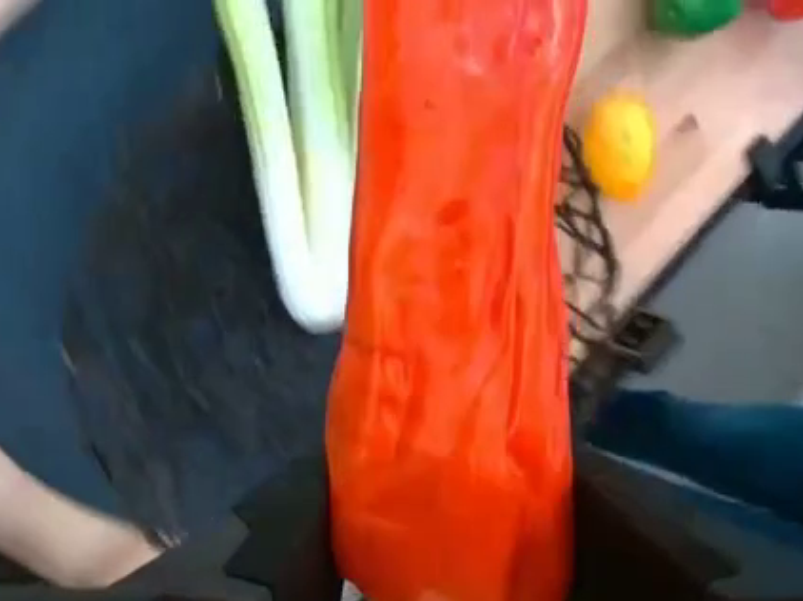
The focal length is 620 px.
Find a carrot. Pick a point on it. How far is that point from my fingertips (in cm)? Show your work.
Where the fingertips would meet: pixel (440, 456), depth ≈ 11.0 cm
Carrot: pixel (455, 324), depth ≈ 8.1 cm
Ahead = object depth - fingertip depth = 8.1 - 11.0 = -2.9 cm
Right of the fingertips ≈ -0.1 cm
Down from the fingertips ≈ -2.2 cm
Straight-line distance = sqrt(ahead^2 + right^2 + down^2) = sqrt((-2.9)^2 + (-0.1)^2 + (-2.2)^2) = 3.6 cm
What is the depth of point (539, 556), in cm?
8.1
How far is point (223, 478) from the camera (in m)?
0.412
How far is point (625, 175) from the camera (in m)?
0.452
